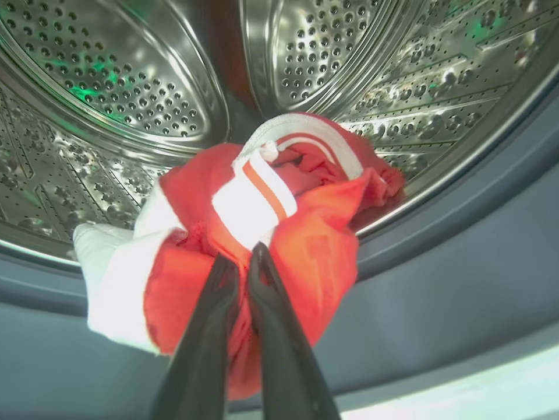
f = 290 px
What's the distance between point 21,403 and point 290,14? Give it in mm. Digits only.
406
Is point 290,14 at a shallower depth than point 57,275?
nope
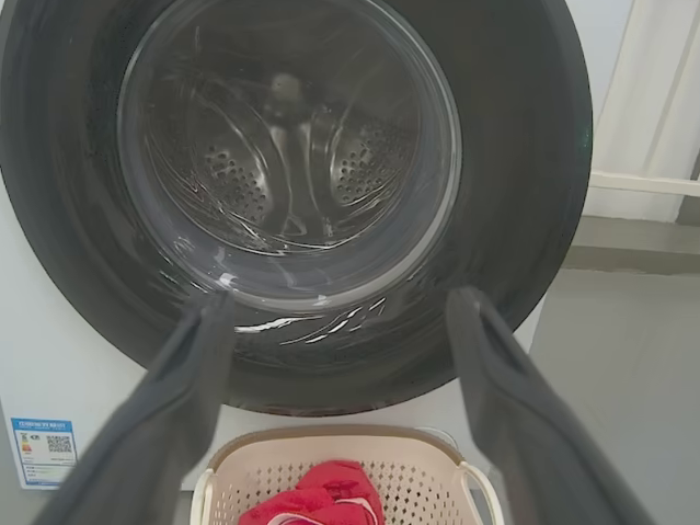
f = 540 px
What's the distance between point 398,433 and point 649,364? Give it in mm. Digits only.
736
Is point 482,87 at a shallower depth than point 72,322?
yep
